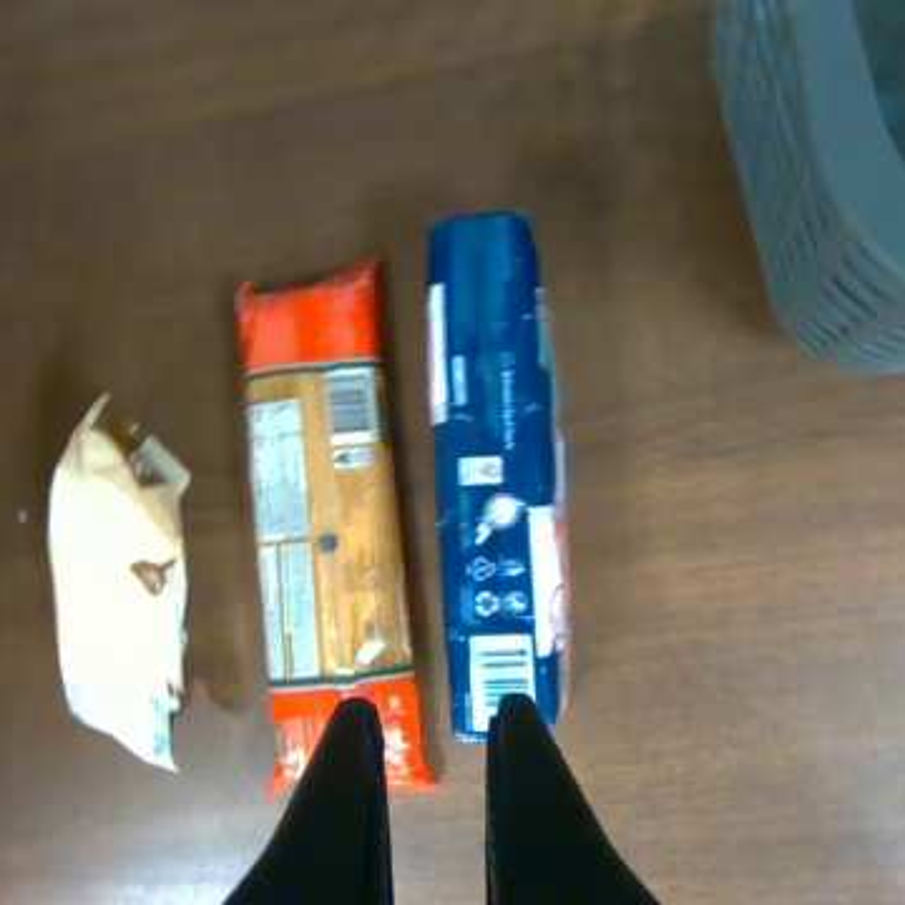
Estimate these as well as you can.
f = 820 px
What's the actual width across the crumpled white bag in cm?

roughly 7.4 centimeters

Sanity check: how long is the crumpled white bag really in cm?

roughly 20.7 centimeters

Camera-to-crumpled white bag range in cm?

roughly 46.1 centimeters

